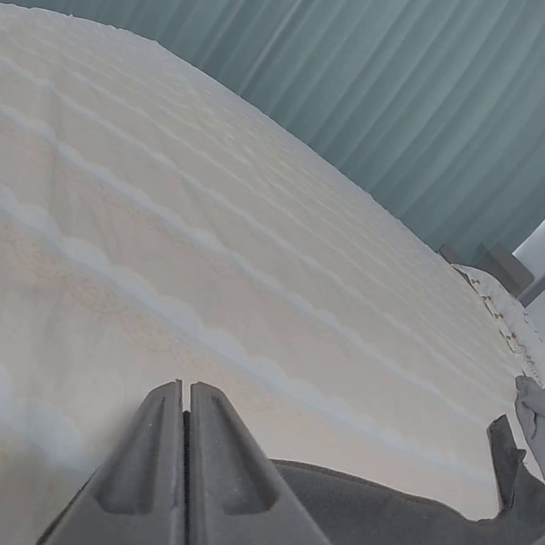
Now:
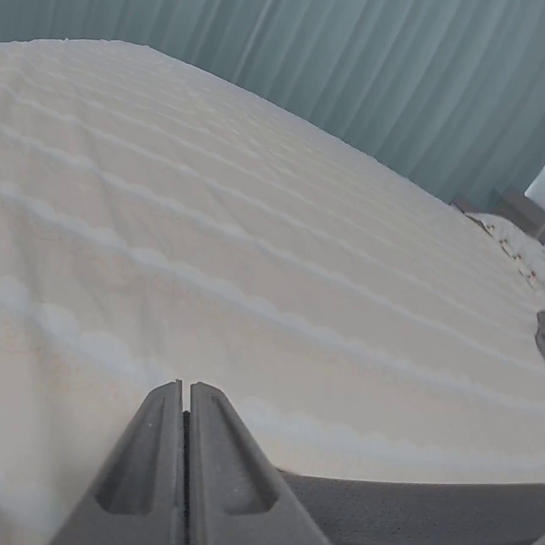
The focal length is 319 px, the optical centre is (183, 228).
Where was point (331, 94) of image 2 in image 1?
[335, 123]
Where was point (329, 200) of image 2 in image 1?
[323, 226]
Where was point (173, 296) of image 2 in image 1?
[102, 312]
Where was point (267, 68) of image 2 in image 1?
[275, 86]
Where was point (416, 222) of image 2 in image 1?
[407, 265]
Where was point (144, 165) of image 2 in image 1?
[114, 145]
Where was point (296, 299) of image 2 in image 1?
[272, 339]
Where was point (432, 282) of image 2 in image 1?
[423, 333]
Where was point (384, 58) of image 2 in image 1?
[394, 96]
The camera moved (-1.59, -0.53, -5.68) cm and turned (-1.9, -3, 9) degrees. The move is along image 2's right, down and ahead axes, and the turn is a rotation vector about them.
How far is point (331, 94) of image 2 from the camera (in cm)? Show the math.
Same point in image 1: (335, 123)
Lens distortion: too large to triangulate
Depth by eye ≈ 126.4 cm
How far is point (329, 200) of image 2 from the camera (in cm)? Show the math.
Same point in image 1: (323, 226)
Lens distortion: too large to triangulate
Depth by eye ≈ 44.7 cm
